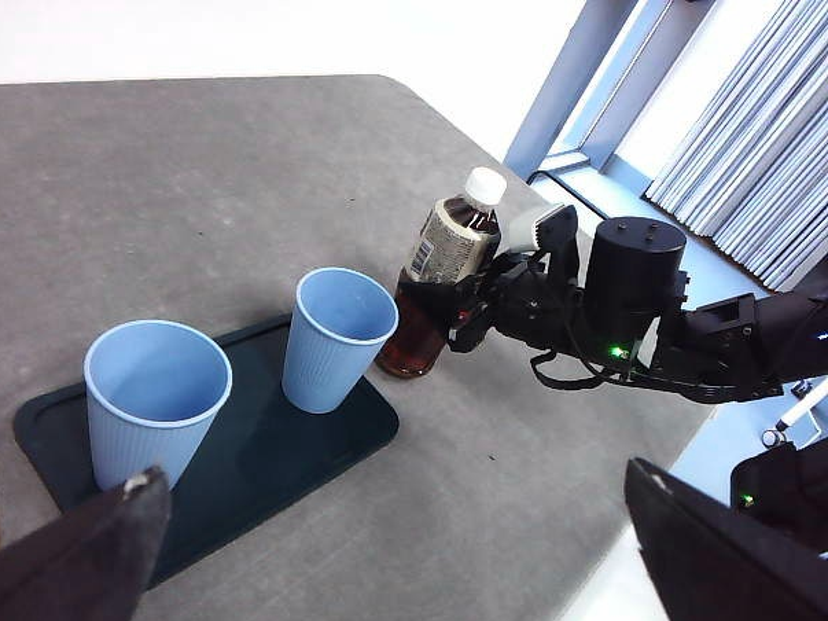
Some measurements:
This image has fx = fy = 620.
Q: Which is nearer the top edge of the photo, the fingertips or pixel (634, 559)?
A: The fingertips.
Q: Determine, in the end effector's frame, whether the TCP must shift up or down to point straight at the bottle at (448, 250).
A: Down.
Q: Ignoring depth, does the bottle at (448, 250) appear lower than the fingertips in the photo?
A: No.
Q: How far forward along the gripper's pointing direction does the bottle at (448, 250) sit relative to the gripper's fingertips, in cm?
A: 41.2 centimetres.
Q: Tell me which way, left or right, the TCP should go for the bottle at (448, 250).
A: Right.
